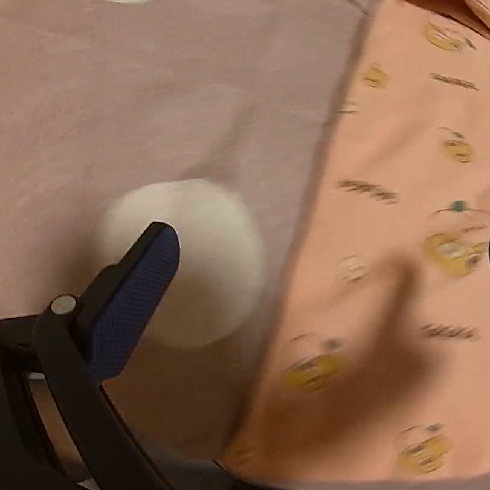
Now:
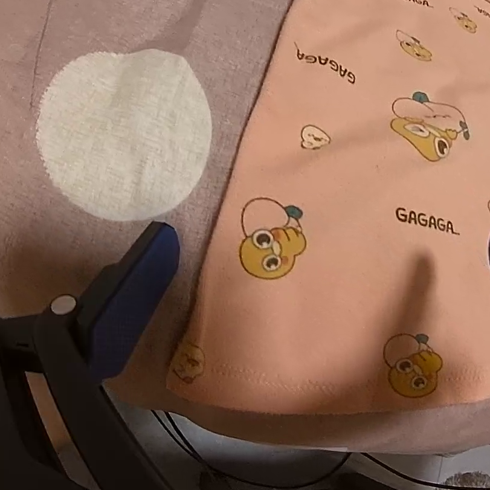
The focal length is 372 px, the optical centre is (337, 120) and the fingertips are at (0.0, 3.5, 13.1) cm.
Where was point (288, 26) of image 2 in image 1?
[331, 149]
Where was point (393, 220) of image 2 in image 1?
[419, 338]
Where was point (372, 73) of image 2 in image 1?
[412, 189]
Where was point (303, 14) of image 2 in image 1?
[347, 135]
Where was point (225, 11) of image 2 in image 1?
[267, 131]
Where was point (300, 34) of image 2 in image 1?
[343, 158]
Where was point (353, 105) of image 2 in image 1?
[391, 230]
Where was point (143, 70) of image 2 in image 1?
[195, 205]
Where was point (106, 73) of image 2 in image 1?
[157, 208]
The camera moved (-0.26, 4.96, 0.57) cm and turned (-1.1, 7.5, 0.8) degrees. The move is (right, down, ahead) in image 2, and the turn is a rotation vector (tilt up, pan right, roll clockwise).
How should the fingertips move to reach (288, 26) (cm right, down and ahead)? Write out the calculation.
In image 1: (331, 149)
Lens distortion: small
Corrected for the turn = (331, 149) rotated by (1.1, -7.5, -0.8) degrees = (282, 143)
Shift in y = 143 - 26 = 117 px
Pixels from centre = 143 - 120 = 23 px
Depth = (focal length × move down - pixels from centre × move ahead) / shift = (372 × 4.96 - 23 × 0.57) / 117 = (1845.12 - 13.11) / 117 = 1832.01 / 117 = 15.7 cm
Right of the camera = (x - centre x) × depth / focal length = (288 - 337) × 15.7 / 372 = -2.1 cm
Down from the camera = (y - centre y) × depth / focal length = (26 - 120) × 15.7 / 372 = -4.0 cm
From the fingertips = (right, down, depth) - fingertips = (-2.1, -4.0, 15.7) - (0.0, 3.5, 13.1) = (-2.1, -7.5, 2.6) cm
Is that point where the fingertips would close? no
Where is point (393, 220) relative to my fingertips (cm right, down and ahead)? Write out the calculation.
In image 1: (419, 338)
Lens distortion: too large to triangulate
Depth by eye ≈ 13.1 cm
Right of the camera ≈ 2.0 cm
Down from the camera ≈ 3.7 cm
From the fingertips = (right, down, depth) - fingertips = (2.0, 3.7, 13.1) - (0.0, 3.5, 13.1) = (2.0, 0.2, 0.0) cm
Is that point where the fingertips would close? maybe
